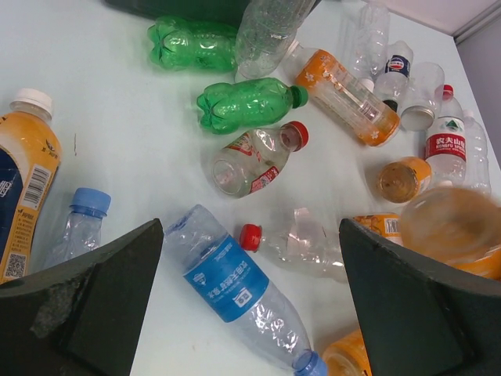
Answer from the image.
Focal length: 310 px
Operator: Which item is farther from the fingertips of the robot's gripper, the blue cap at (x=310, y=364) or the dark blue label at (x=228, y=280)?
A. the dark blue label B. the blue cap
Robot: B
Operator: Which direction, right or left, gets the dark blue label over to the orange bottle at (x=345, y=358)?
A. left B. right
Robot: B
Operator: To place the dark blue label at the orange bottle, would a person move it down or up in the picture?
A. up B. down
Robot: B
